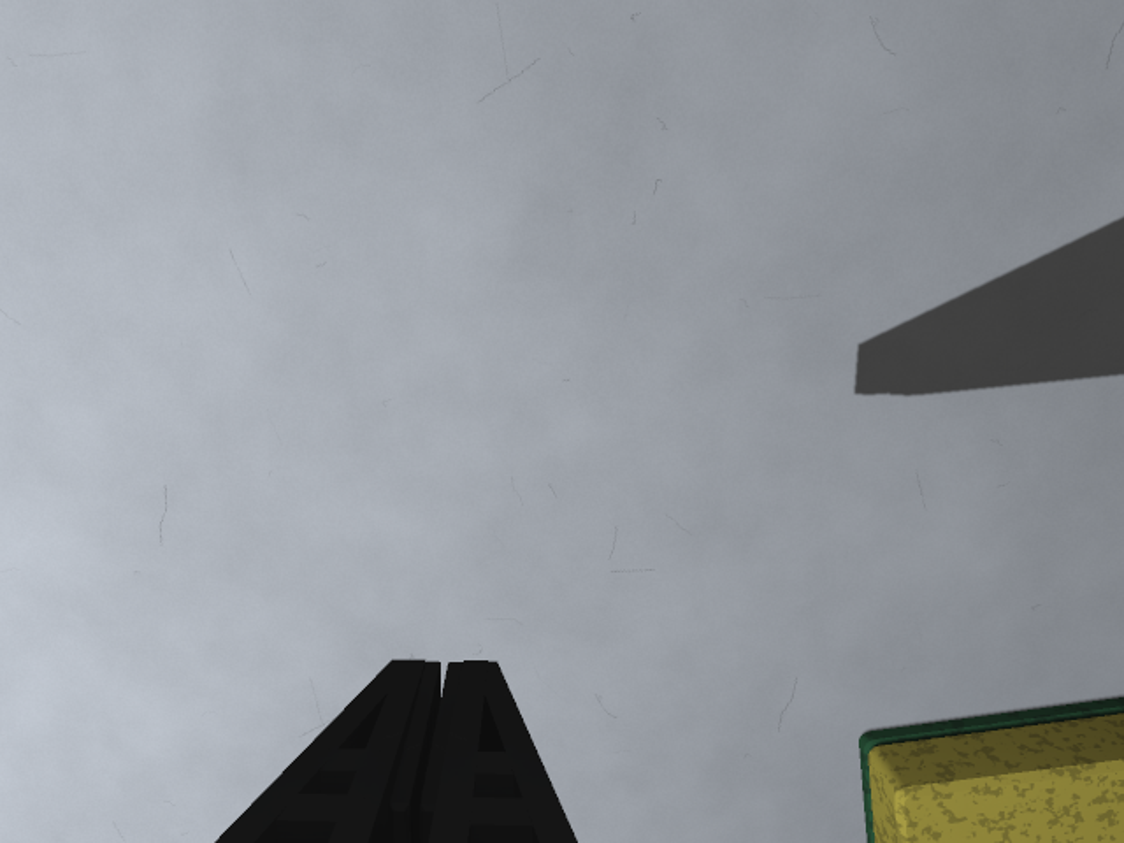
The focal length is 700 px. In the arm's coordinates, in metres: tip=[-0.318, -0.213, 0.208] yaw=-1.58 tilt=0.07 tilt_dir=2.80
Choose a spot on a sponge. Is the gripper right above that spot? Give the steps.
Sponge: at (1070, 773)
Going straight down, the gripper lands at: (497, 443)
Gap right in the image ≈ 0.169 m
Gap up in the image ≈ -0.089 m
Image right, in the arm's axes = (cos(yaw), sin(yaw)) = (cos(-1.58), sin(-1.58)) = (-0.009, -1.000)
Image up, in the arm's axes = (-sin(yaw), cos(yaw)) = (1.000, -0.009)
Move = gap right × image right + gap up × image up = 0.169 × (-0.009, -1.000) + (-0.089) × (1.000, -0.009) = (-0.091, -0.168) m
Goal = tip + move = (-0.318, -0.213) + (-0.091, -0.168) = (-0.409, -0.381) m
Distance to move = √((-0.091)² + (-0.168)²) = 0.191 m
Lined up (within 0.02 m)? 0.191 ≥ 0.02, so no
